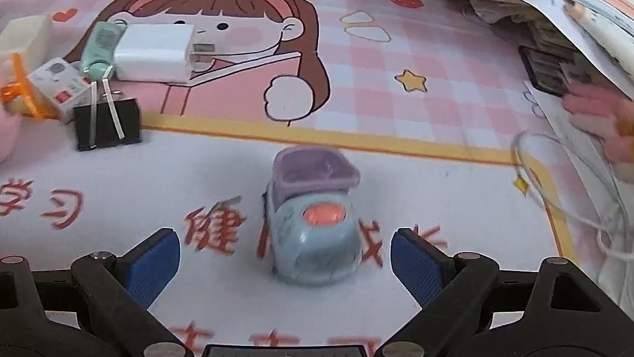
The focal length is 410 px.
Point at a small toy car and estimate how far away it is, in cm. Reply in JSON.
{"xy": [311, 216], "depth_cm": 16.4}
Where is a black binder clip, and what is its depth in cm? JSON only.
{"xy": [111, 123], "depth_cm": 22.7}
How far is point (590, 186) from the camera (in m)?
0.234
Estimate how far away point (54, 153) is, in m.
0.223
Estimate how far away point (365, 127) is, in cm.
25.8
